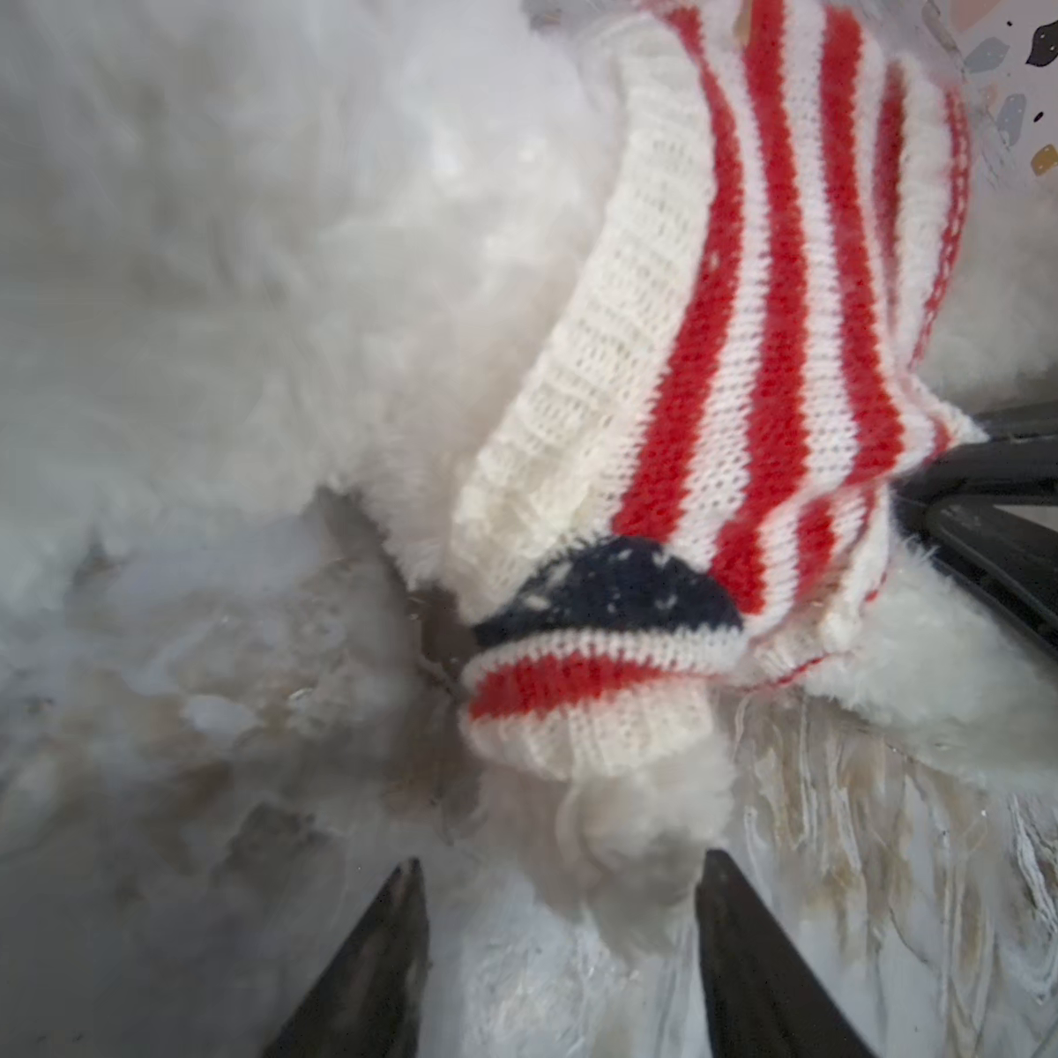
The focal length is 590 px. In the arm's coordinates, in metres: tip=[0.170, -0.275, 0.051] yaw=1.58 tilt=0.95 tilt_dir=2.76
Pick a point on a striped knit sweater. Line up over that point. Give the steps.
Striped knit sweater: at (670, 534)
Where the gripper would land: (459, 878)
Offset right in the picture ≈ 0.005 m
Offset up in the picture ≈ 0.050 m
Picture right, in the arm's axes = (cos(yaw), sin(yaw)) = (cos(1.58), sin(1.58)) = (-0.009, 1.000)
Picture up, in the arm's axes = (-sin(yaw), cos(yaw)) = (-1.000, -0.009)
Move = offset right × picture right + offset up × picture up = 0.005 × (-0.009, 1.000) + 0.050 × (-1.000, -0.009) = (-0.050, 0.005) m
New position = tip + move = (0.170, -0.275) + (-0.050, 0.005) = (0.120, -0.270) m
Length of the move = √((-0.050)² + 0.005²) = 0.050 m
Lined up before moving (within 0.02 m)? 0.050 ≥ 0.02, so no
